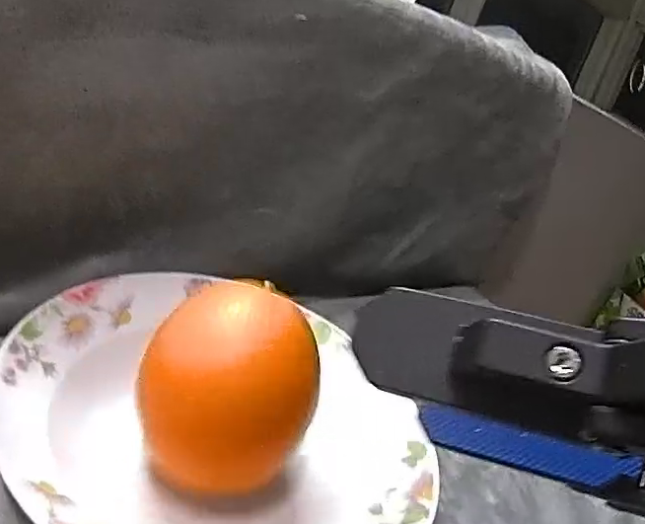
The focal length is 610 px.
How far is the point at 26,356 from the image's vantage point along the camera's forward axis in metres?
0.212

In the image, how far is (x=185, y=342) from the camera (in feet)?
0.619

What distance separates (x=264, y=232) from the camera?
0.340 metres

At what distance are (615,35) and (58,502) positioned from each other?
2.089 m

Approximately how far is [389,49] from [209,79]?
107 millimetres

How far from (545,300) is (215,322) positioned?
53.7 cm

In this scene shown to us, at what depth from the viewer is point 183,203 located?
299 mm

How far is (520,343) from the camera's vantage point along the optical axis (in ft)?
0.291

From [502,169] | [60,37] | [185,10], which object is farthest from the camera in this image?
[502,169]

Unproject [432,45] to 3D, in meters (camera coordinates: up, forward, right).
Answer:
(0.128, 0.336, 0.065)

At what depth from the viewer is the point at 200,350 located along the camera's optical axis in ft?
0.610

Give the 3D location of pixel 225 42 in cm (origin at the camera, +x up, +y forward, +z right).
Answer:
(10.2, 26.4, -4.1)

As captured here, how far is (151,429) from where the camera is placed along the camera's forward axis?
0.628 feet

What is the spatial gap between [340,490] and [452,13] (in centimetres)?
140.0

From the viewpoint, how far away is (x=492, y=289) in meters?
0.538

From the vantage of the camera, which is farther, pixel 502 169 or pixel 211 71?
pixel 502 169

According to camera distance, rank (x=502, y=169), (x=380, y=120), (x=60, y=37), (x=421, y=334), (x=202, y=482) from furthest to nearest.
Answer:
(x=502, y=169) → (x=380, y=120) → (x=60, y=37) → (x=202, y=482) → (x=421, y=334)

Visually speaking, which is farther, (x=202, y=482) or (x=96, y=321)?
(x=96, y=321)

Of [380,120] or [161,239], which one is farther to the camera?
[380,120]

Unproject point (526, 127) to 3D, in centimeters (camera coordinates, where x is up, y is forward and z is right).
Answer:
(10.3, 42.4, 14.9)

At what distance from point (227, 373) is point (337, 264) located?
21.0 cm

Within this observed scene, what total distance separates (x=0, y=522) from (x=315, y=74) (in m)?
0.249

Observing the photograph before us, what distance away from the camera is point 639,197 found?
640 millimetres
